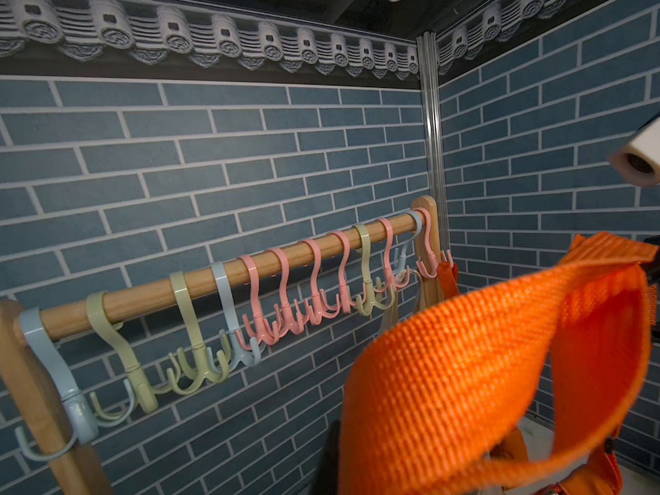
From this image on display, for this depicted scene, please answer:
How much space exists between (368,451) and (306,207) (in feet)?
1.839

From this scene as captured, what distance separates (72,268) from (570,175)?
0.897 metres

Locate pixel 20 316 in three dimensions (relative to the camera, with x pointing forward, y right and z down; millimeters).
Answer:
(263, -277, 58)

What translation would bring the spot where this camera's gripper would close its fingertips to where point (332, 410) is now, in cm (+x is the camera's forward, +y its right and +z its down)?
(59.4, 0.2, 33.2)

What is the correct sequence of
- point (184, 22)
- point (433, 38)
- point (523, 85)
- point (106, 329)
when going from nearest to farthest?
point (106, 329), point (184, 22), point (523, 85), point (433, 38)

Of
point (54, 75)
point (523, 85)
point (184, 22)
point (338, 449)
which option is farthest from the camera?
point (523, 85)

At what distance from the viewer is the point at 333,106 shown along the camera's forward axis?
0.626 m

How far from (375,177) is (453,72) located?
32.4 centimetres

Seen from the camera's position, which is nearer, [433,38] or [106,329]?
[106,329]

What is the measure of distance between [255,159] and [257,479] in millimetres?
630

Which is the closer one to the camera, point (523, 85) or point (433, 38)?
point (523, 85)

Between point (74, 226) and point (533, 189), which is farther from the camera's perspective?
point (533, 189)

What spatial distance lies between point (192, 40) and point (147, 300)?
0.401m

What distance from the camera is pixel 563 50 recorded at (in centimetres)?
52.9

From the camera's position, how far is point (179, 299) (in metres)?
0.309

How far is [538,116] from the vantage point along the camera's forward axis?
0.582 meters

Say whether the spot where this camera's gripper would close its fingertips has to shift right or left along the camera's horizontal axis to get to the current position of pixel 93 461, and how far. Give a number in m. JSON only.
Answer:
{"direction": "left", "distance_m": 0.264}

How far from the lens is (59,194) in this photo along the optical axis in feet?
1.358

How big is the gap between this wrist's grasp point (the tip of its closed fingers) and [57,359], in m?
0.322

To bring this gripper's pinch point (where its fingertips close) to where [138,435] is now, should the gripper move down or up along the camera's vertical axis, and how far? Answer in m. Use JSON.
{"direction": "down", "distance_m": 0.242}

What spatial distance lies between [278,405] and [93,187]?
49.7 centimetres

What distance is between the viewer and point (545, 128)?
575 millimetres

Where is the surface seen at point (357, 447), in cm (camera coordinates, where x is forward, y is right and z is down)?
(7.4, 0.8, 5.2)

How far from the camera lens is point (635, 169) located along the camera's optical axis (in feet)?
0.594

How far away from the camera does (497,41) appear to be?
2.038 ft

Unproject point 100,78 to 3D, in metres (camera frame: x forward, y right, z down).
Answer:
(0.426, -0.320, -0.222)

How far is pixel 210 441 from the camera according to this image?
53.3 cm
